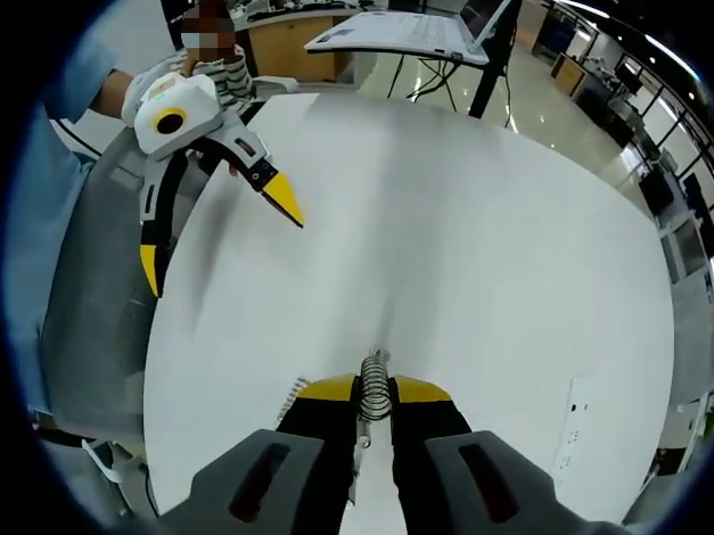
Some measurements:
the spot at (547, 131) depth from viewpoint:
1.548 metres.
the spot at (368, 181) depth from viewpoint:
0.290 metres.
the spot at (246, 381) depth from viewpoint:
0.208 metres.
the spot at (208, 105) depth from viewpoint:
0.135 metres.
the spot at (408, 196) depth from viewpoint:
0.281 metres.
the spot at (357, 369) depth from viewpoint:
0.213 metres.
